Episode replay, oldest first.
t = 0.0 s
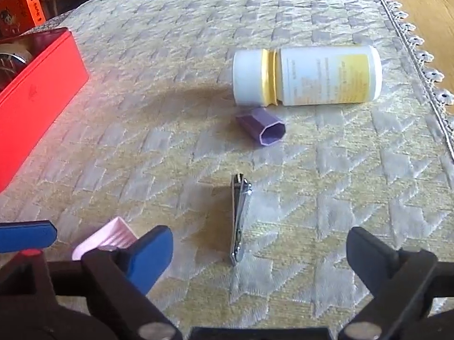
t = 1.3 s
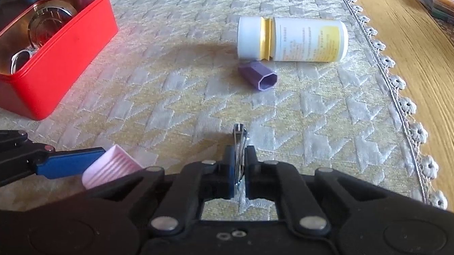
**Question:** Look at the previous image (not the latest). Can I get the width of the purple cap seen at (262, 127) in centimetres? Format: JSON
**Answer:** {"result_cm": 2.2}

